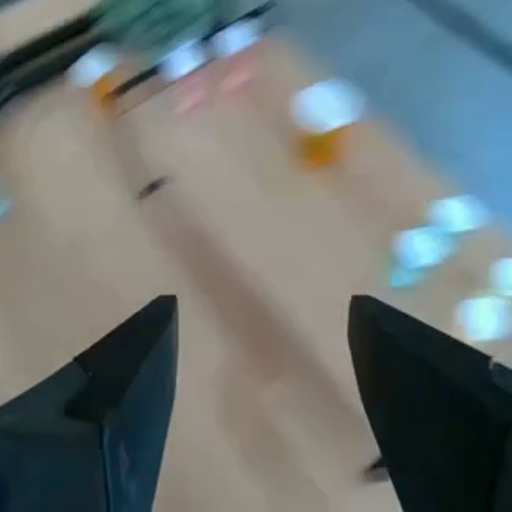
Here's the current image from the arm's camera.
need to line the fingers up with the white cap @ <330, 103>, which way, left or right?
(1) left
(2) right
(2)
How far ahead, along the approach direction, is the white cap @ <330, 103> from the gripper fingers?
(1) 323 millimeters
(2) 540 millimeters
(1)
